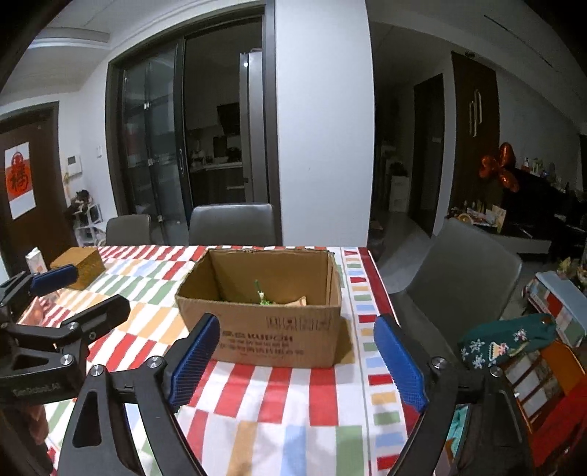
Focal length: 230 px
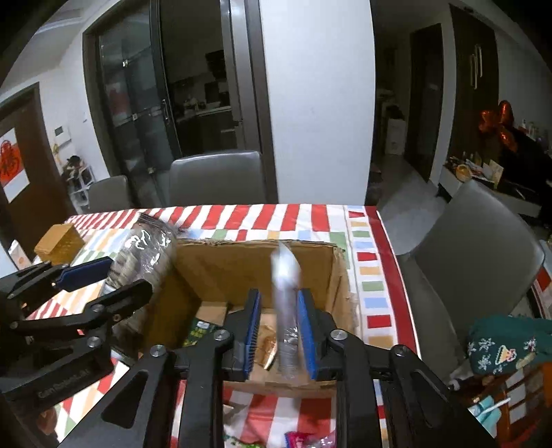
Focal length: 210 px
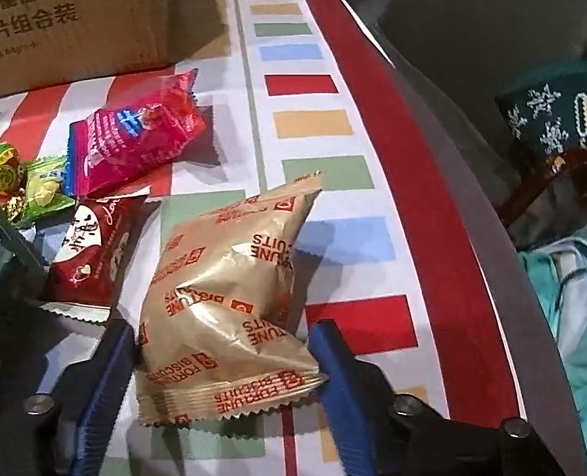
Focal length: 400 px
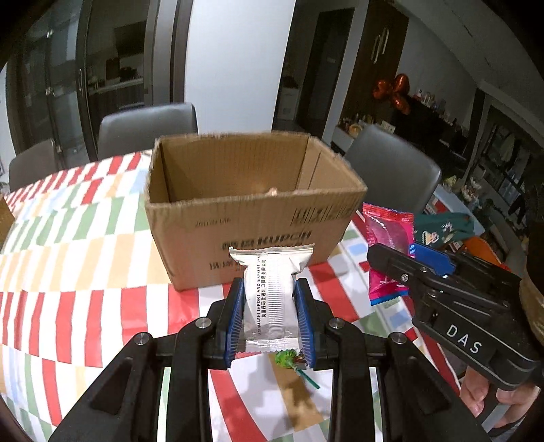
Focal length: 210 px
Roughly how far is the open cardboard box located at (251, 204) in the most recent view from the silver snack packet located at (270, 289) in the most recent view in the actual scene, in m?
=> 0.1
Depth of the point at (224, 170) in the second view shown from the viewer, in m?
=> 0.7
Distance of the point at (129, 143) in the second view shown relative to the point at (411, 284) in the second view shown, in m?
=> 2.1
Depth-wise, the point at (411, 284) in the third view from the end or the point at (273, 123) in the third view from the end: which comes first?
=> point at (411, 284) in the third view from the end
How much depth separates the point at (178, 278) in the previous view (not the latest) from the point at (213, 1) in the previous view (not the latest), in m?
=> 0.2
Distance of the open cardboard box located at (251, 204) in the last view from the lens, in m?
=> 0.2
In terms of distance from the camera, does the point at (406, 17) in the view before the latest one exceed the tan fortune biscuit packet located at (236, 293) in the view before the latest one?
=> yes
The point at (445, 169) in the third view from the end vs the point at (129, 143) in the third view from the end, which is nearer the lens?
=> point at (129, 143) in the third view from the end
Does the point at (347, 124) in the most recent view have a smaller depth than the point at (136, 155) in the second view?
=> no
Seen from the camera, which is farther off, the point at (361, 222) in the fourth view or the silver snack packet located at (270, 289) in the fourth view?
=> point at (361, 222) in the fourth view
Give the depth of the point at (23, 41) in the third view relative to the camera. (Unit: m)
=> 0.2
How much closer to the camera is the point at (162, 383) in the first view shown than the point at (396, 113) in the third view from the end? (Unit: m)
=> 2.5
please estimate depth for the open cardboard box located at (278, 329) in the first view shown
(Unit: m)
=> 0.3
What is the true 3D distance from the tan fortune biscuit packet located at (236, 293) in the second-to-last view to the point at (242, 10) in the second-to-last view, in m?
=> 0.3
